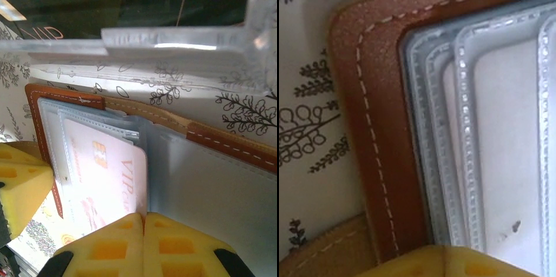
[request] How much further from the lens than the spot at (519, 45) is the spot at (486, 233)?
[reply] 2.0 centimetres
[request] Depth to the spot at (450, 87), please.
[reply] 7.4 centimetres
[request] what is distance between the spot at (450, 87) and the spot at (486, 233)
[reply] 3.4 centimetres
